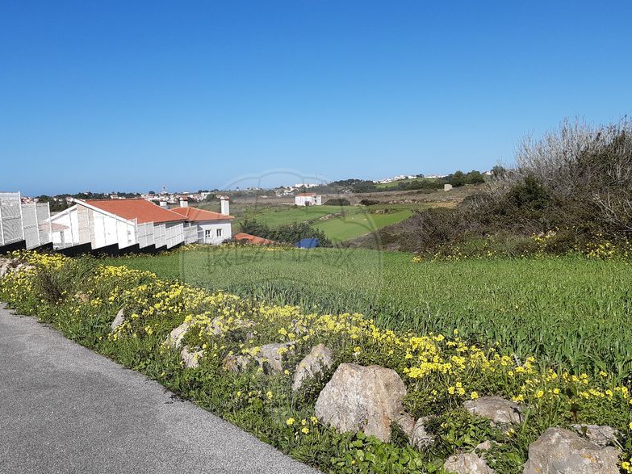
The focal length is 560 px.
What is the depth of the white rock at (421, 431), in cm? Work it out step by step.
Endpoints: (421, 417), (421, 448)
True size ~ 23.9 cm
Apparent size = 448 - 417 = 31 px
Depth = focal length * true size / apparent size = 560 * 23.9 / 31 = 431.7 cm
